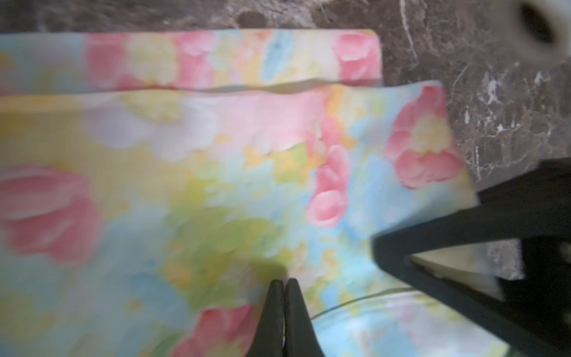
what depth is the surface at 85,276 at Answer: 2.9 in
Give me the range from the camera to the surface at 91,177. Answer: 2.9 in
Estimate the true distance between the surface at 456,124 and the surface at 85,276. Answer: 9.6 in
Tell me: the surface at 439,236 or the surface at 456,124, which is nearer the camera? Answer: The surface at 439,236
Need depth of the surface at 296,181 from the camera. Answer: 3.9 in
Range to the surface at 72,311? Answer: 2.8 in
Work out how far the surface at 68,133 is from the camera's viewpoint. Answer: 2.9 in
